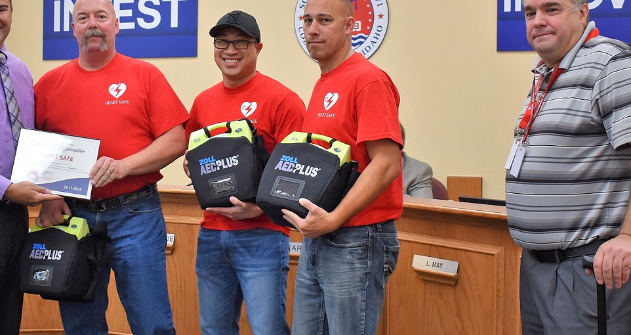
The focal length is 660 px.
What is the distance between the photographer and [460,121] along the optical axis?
4.62 metres

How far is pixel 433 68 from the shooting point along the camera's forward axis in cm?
465

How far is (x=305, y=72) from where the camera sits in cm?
494

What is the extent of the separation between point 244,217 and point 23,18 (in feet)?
13.8

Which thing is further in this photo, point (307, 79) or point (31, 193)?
point (307, 79)

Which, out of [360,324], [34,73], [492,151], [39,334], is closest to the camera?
[360,324]

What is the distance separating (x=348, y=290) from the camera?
175 cm

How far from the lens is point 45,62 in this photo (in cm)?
535

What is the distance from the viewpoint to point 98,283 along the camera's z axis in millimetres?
2205

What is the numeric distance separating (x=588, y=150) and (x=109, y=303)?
2171mm

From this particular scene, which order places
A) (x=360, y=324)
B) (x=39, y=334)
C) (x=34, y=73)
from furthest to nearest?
(x=34, y=73), (x=39, y=334), (x=360, y=324)

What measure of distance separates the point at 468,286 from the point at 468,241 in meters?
0.16

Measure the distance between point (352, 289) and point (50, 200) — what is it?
1.04 metres

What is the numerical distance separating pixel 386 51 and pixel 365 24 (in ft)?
0.81

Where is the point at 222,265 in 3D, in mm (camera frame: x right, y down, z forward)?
(-308, 326, 2168)

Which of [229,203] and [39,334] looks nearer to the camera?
[229,203]

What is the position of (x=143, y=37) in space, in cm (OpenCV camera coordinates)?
(-135, -102, 511)

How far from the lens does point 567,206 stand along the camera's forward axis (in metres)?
1.60

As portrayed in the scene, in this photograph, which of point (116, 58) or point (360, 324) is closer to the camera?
point (360, 324)

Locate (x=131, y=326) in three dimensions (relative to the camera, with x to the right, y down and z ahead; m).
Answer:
(-0.64, 0.55, 2.25)

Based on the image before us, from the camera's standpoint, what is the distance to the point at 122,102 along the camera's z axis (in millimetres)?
2159

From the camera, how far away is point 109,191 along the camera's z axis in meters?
2.15

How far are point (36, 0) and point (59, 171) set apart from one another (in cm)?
388
